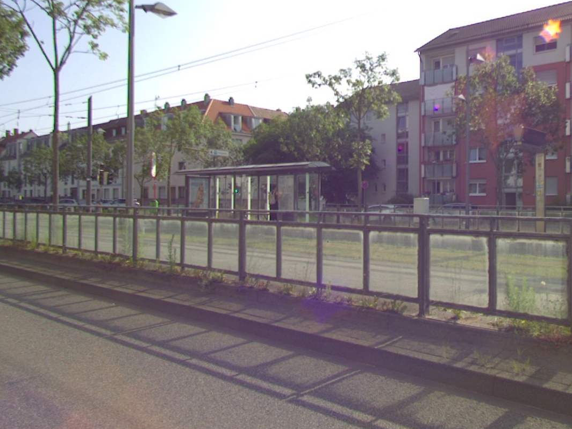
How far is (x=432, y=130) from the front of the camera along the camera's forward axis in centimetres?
4598

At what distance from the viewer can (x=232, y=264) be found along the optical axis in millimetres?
8924

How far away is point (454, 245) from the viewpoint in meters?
15.0

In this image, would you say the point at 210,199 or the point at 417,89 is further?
the point at 417,89

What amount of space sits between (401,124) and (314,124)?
21.1 meters

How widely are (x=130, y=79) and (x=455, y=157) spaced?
37462mm

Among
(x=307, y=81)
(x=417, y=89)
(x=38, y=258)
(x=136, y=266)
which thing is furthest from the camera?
(x=417, y=89)

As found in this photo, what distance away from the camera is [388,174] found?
54.8m

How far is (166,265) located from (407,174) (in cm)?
4663

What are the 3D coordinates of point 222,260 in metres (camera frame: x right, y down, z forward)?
(-1.12, 0.80, 10.07)

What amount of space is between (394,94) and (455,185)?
26110mm

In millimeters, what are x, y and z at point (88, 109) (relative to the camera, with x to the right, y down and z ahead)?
(-13600, -7201, 39291)

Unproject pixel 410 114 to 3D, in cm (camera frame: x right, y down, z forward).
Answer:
(1267, -979, 5267)

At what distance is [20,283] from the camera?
1020 centimetres

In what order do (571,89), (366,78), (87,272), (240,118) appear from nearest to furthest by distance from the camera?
(87,272), (366,78), (571,89), (240,118)

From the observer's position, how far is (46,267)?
1088 cm

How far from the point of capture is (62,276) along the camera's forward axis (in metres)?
9.76

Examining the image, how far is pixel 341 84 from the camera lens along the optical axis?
21094mm

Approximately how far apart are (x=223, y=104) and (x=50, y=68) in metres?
60.9

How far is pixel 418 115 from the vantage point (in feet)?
150

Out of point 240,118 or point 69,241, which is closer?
point 69,241

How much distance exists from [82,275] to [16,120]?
1212 inches
